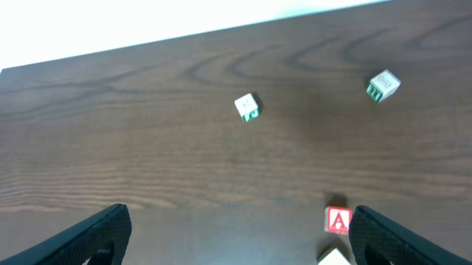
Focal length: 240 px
1. If pixels are streamed from the bottom row upward, does the block at 338,214 arrive after the cube at 384,84?
No.
2. From the camera's perspective, should a hand pushing the block at 338,214 sideways toward the gripper start on its right or left side?
Right.
